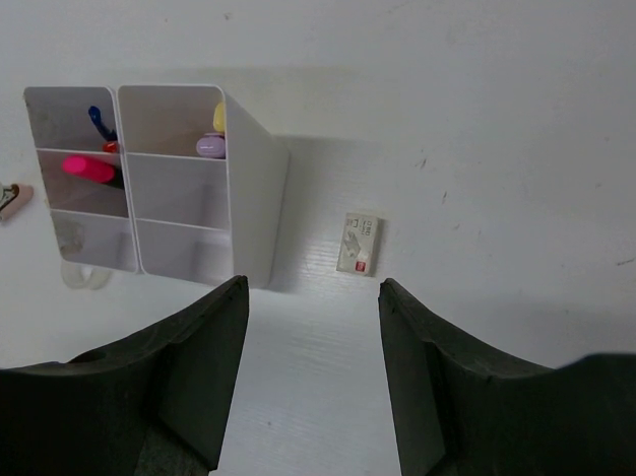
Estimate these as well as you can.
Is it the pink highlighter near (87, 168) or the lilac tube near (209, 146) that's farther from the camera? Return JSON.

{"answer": "pink highlighter"}

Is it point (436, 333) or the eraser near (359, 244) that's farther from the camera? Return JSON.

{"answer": "eraser near (359, 244)"}

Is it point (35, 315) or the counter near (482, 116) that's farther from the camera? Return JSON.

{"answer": "point (35, 315)"}

